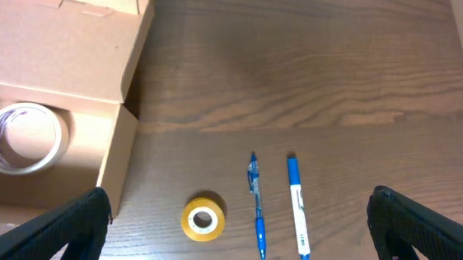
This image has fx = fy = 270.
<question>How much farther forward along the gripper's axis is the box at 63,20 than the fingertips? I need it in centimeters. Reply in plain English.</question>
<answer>About 26.3 cm along the axis.</answer>
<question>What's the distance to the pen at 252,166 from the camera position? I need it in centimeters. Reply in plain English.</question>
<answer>38.8 cm.</answer>
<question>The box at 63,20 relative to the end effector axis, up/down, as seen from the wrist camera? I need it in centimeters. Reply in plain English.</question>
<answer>The box at 63,20 is 3.8 cm up.</answer>
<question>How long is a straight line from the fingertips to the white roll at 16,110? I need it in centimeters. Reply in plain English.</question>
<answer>Something like 37.8 cm.</answer>
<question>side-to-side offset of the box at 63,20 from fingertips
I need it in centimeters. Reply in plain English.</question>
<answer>It's 21.0 cm to the left.</answer>
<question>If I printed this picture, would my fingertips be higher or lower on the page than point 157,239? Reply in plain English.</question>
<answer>The fingertips are higher in the picture.</answer>
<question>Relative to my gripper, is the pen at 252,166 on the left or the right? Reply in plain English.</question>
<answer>Right, no doubt.</answer>
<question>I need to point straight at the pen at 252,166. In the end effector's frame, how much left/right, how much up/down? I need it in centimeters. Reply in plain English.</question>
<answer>It's 2.1 cm to the right and 16.4 cm down in the gripper's frame.</answer>
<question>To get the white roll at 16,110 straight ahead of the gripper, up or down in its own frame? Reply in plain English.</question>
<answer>Move the gripper down.</answer>
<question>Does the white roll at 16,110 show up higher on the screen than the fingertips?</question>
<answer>Yes.</answer>
